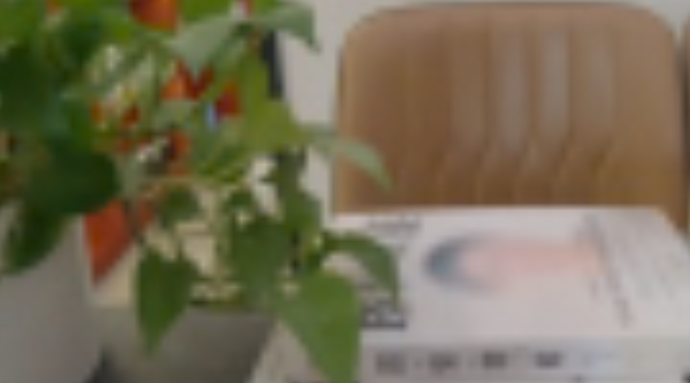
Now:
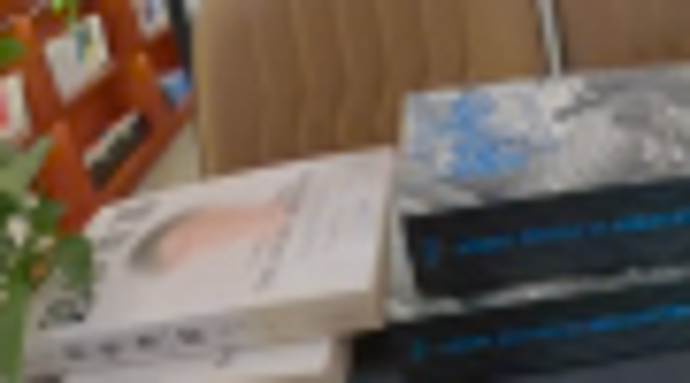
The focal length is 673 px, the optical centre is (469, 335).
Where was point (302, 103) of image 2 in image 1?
[448, 151]
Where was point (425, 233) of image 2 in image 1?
out of view
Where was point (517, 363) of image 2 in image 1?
out of view
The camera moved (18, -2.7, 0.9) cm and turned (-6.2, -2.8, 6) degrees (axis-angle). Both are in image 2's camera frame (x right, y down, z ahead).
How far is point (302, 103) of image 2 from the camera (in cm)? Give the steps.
Match in image 1: (448, 151)
Lens distortion: too large to triangulate
Estimated depth ≈ 73.6 cm
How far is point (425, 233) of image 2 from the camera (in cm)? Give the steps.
Match in image 1: out of view, so can't triangulate
Estimated depth ≈ 25.8 cm
